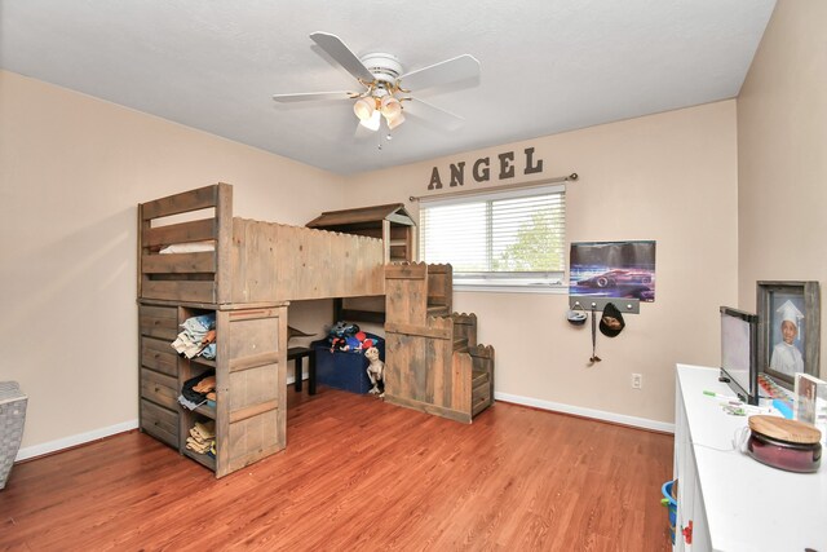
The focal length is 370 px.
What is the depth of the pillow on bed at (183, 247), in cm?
251.2
